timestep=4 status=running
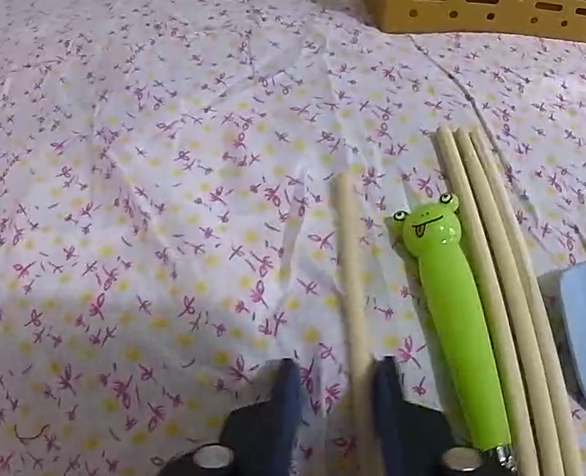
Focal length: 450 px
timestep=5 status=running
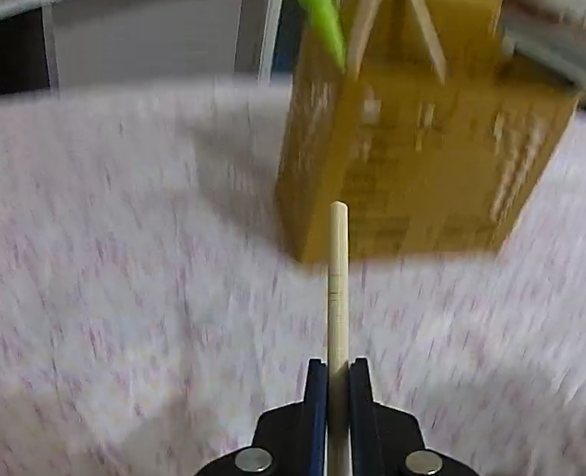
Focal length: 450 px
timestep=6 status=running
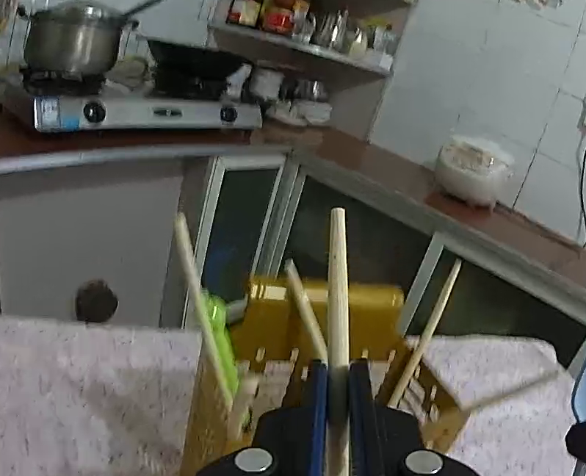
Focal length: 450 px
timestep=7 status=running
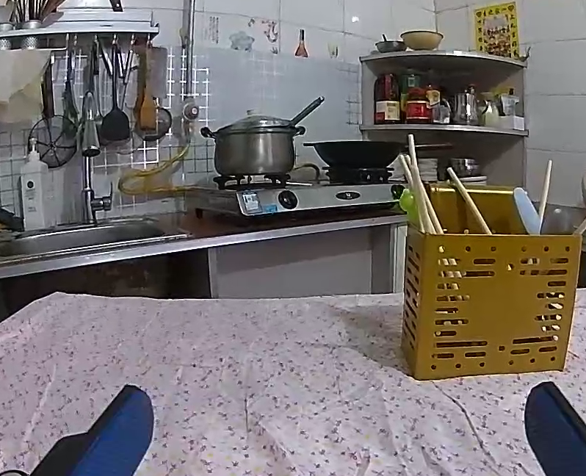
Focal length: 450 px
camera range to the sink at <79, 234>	112 centimeters
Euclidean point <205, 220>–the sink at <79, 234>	36 centimeters
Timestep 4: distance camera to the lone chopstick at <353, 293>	14 centimeters
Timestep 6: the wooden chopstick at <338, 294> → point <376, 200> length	114 centimeters
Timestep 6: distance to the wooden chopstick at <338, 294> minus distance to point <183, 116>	-96 centimeters
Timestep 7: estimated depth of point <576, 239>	34 centimeters
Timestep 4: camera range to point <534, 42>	21 centimeters
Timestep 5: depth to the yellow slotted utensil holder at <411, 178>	24 centimeters
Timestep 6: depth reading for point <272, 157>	135 centimeters
